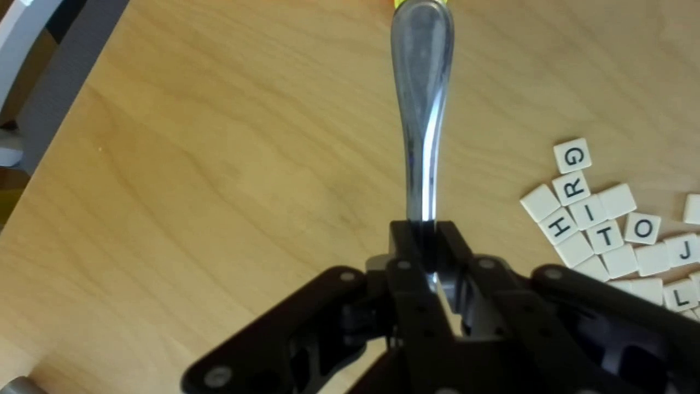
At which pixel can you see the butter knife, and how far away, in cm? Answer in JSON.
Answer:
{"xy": [423, 101], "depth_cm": 15.7}

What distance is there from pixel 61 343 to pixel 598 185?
1.285 feet

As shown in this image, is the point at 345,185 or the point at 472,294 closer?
the point at 472,294

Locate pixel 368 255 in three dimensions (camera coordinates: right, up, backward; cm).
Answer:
(1.1, -3.8, -27.3)

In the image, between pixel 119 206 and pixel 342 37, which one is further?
pixel 119 206

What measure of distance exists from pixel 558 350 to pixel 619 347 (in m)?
0.034

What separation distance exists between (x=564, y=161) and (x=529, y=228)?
0.048m

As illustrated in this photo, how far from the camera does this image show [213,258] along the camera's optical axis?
0.922 feet

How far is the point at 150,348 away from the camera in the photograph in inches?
11.50

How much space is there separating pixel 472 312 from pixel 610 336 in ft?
0.120

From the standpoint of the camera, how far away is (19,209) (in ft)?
0.940

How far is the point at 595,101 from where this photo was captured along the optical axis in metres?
0.252

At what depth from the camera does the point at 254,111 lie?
26.6 cm

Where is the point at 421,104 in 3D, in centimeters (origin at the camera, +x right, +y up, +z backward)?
(2.7, 3.7, -15.7)

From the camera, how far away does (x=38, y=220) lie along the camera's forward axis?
286mm

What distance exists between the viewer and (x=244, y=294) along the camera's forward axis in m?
0.283

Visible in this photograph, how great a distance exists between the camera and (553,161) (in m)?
0.258

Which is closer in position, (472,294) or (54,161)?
(472,294)

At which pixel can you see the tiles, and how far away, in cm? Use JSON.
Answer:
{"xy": [604, 238], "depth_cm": 25.9}
